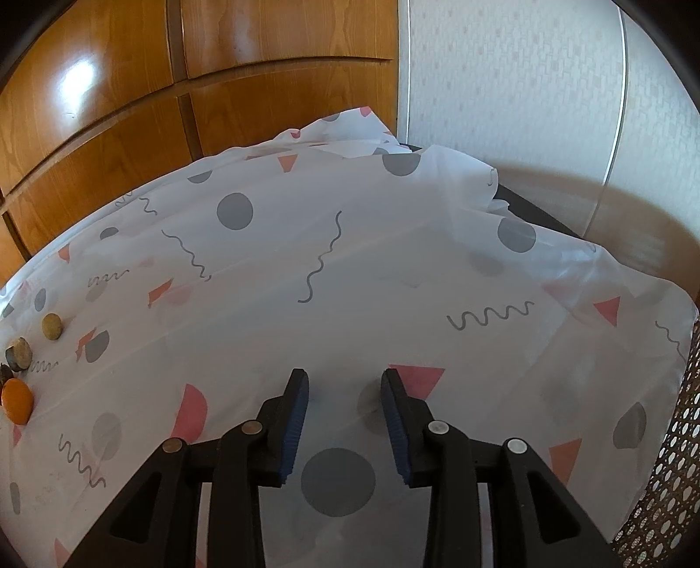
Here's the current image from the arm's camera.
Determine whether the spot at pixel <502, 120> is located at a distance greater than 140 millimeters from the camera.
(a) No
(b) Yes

b

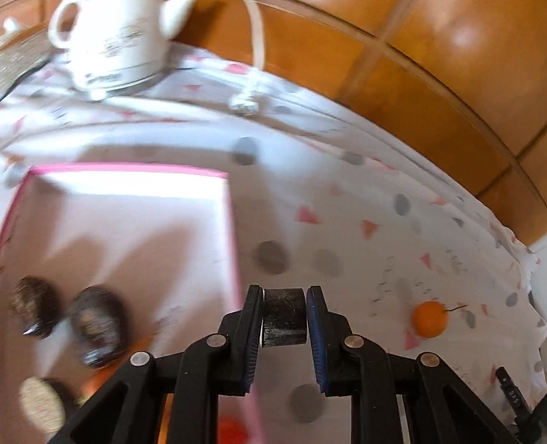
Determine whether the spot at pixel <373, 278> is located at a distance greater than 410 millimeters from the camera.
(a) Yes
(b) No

b

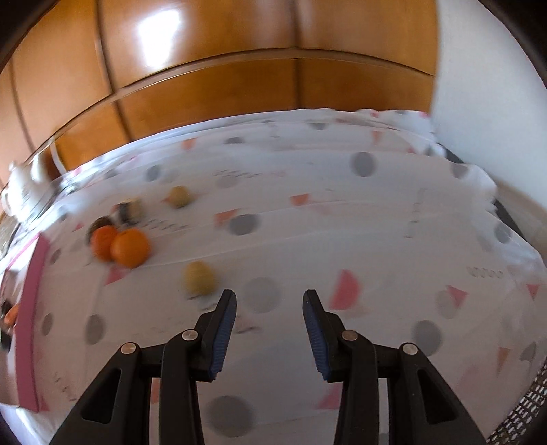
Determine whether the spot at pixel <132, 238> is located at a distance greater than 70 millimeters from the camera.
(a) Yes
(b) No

a

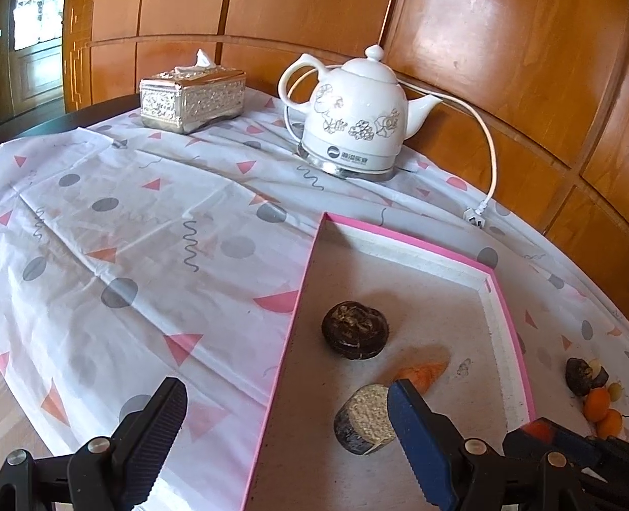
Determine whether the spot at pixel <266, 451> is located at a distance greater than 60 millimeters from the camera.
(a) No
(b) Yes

b

